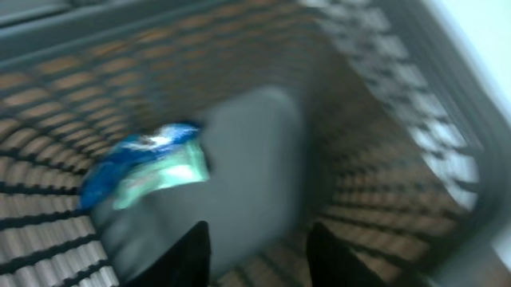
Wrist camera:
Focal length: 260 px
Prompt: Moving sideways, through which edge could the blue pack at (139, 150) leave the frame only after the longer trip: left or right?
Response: right

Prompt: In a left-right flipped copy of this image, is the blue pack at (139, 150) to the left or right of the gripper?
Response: right

